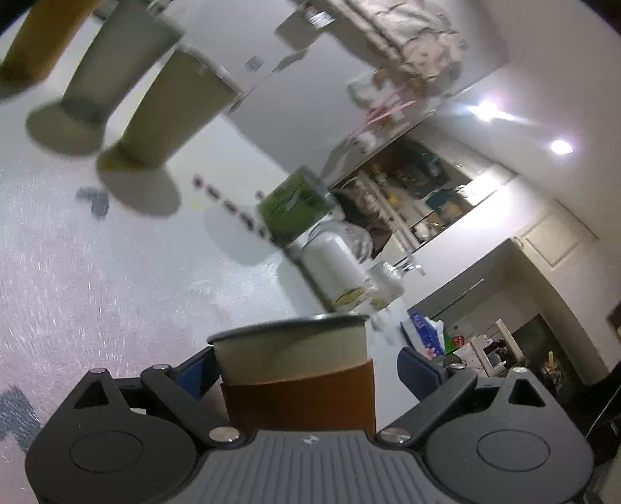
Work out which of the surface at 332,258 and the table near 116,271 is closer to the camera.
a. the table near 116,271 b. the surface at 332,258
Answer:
a.
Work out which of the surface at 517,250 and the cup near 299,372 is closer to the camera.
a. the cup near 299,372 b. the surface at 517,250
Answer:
a.
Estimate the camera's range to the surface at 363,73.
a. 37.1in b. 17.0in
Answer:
a.
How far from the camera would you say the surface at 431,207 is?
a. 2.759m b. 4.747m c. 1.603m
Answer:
a.
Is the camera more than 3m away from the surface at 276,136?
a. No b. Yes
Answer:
a.
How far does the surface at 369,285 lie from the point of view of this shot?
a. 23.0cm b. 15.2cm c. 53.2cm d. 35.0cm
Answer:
d.
